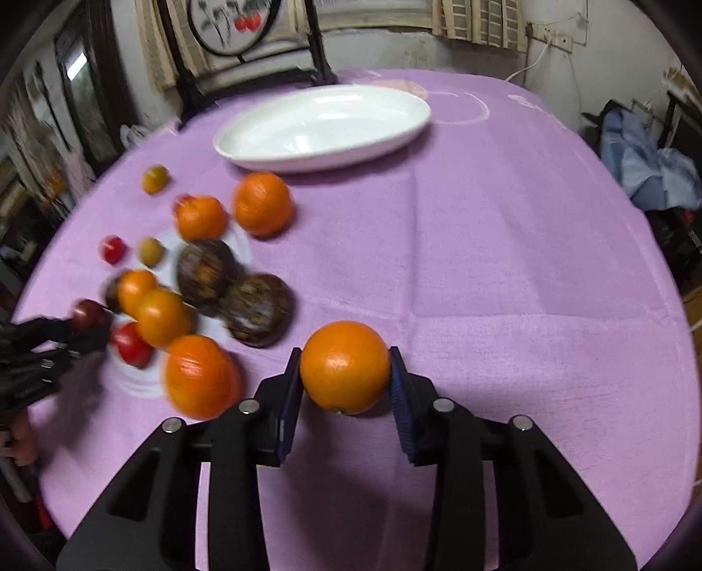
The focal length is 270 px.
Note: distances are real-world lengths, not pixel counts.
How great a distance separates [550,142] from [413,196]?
242mm

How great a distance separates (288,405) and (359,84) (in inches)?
21.09

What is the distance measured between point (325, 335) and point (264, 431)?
0.04m

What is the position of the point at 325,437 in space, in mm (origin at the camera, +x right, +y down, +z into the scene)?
(-10, 69, 110)

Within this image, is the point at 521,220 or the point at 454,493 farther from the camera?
the point at 521,220

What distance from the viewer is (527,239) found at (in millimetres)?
157

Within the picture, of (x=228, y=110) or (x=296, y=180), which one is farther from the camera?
(x=228, y=110)

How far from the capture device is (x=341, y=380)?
0.09 meters

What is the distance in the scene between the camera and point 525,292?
0.14 m

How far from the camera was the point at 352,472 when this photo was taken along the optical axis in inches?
3.91

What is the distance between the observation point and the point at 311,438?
0.363ft

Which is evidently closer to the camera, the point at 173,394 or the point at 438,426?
the point at 438,426

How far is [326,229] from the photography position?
191 mm

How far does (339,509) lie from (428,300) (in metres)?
0.12

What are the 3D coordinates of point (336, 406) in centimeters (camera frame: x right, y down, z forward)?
(-0.4, 4.5, 9.6)

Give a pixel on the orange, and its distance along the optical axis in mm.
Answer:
(345, 367), 94 mm

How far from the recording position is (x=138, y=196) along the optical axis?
289 millimetres

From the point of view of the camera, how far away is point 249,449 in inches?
2.38
